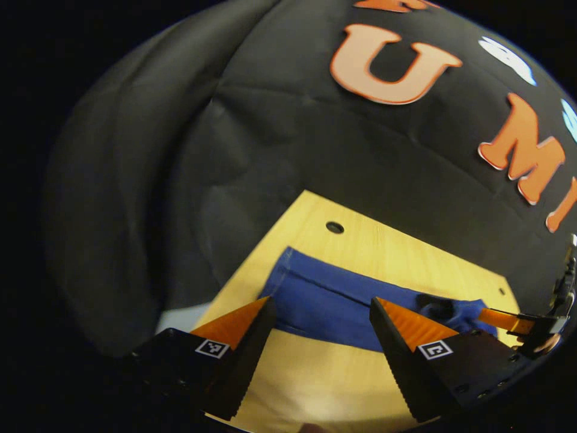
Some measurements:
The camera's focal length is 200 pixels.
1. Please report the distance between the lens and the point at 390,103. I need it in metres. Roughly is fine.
around 0.35m
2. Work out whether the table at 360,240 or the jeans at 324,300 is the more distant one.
the table
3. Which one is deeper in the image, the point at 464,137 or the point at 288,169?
the point at 288,169
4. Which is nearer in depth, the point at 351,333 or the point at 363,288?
the point at 351,333
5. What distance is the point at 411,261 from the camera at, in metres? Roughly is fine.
around 0.48m
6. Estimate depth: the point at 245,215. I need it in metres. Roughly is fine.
around 0.71m
